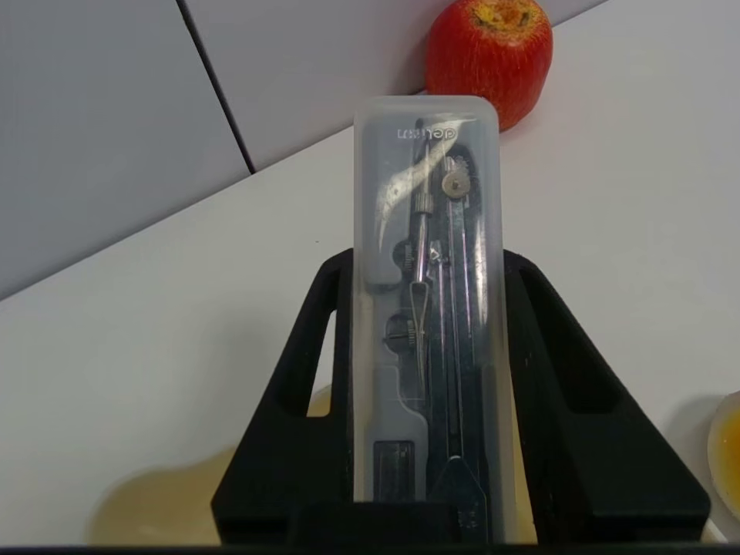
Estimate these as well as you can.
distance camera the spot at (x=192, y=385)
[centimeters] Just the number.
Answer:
26.1
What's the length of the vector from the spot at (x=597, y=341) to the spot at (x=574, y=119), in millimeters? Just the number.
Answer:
167
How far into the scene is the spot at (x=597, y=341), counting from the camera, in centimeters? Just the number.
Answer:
25.2
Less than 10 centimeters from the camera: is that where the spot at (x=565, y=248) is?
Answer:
no
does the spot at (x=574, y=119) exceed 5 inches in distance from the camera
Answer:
yes
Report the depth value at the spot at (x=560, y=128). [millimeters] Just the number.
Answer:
335
